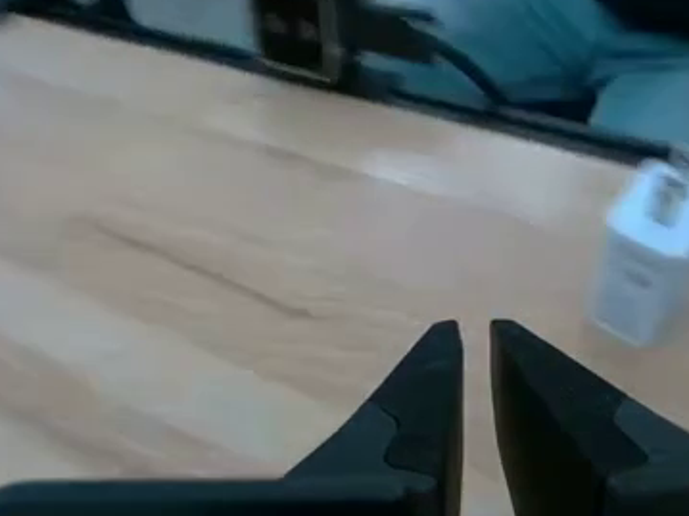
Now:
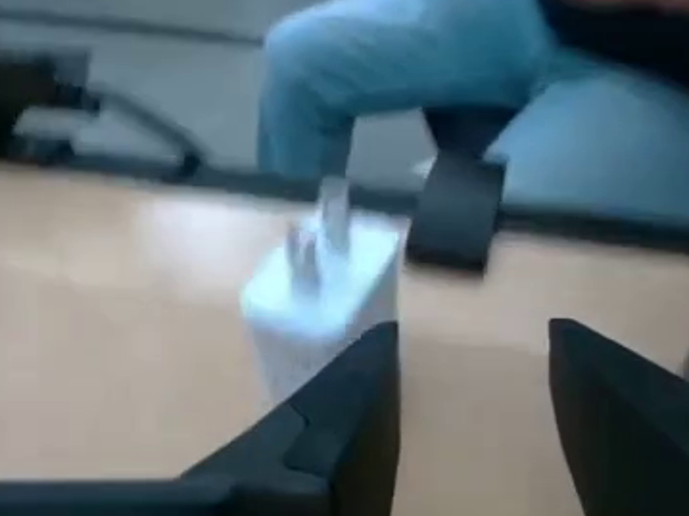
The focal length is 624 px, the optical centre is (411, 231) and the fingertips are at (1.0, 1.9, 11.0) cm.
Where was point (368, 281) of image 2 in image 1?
out of view
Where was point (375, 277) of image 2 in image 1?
out of view
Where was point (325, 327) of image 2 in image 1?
[675, 253]
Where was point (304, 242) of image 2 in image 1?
[661, 187]
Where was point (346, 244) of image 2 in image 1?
out of view
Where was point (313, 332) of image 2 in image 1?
[666, 256]
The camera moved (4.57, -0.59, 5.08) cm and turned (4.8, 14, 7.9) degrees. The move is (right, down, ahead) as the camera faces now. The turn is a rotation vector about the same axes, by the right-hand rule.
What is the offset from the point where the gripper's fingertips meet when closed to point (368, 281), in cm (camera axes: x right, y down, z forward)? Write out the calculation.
In image 1: out of view, so can't triangulate
Estimated depth: about 12.9 cm
Right of the camera = (x - centre x) * depth / focal length = (368 - 411) * 12.9 / 624 = -0.9 cm
Down from the camera = (y - centre y) * depth / focal length = (281 - 231) * 12.9 / 624 = 1.0 cm
Offset = (right, down, depth) - fingertips = (-0.9, 1.0, 12.9) - (1.0, 1.9, 11.0) = (-1.9, -0.9, 1.9) cm
Is that point where the fingertips would close? no
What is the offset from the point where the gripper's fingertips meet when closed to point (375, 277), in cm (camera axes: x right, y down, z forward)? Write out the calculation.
In image 1: out of view, so can't triangulate
Estimated depth: about 13.1 cm
Right of the camera = (x - centre x) * depth / focal length = (375 - 411) * 13.1 / 624 = -0.8 cm
Down from the camera = (y - centre y) * depth / focal length = (277 - 231) * 13.1 / 624 = 1.0 cm
Offset = (right, down, depth) - fingertips = (-0.8, 1.0, 13.1) - (1.0, 1.9, 11.0) = (-1.8, -0.9, 2.1) cm
Is that point where the fingertips would close? no
